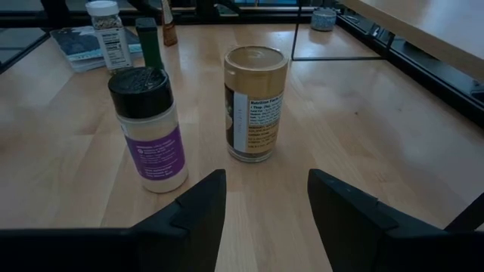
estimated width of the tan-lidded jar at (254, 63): 5.4 cm
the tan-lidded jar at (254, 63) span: 12.0 cm
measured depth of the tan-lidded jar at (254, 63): 22.3 cm
